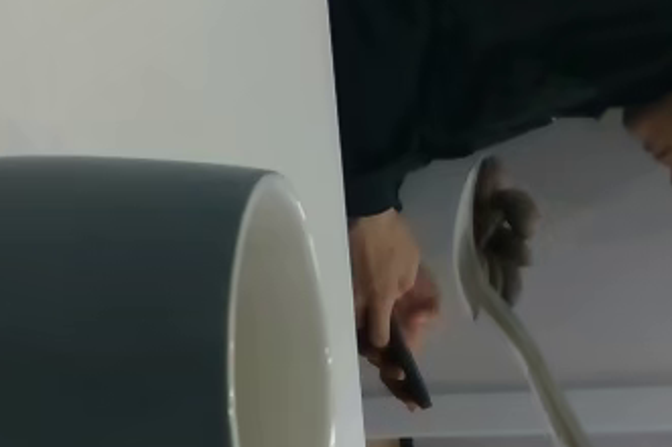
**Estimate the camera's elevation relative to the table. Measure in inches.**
Approx. 5.8 in.

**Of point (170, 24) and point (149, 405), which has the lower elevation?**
Point (170, 24).

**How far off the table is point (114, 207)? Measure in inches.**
Approx. 2.7 in.

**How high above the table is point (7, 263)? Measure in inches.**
Approx. 2.0 in.

